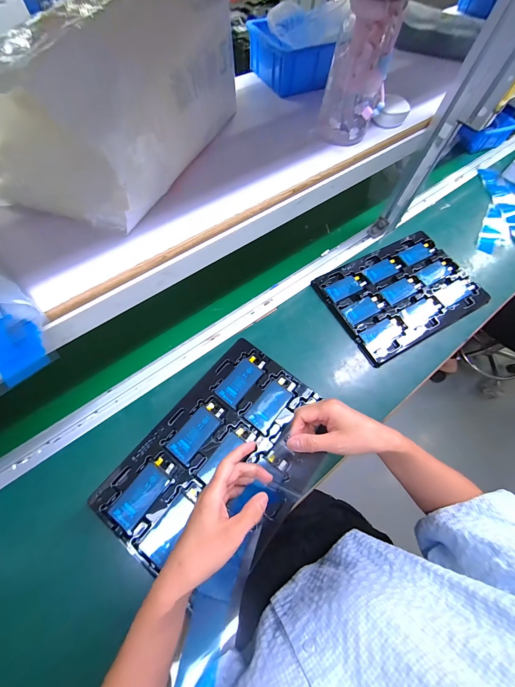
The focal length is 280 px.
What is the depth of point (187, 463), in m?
0.412
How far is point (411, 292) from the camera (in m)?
0.608
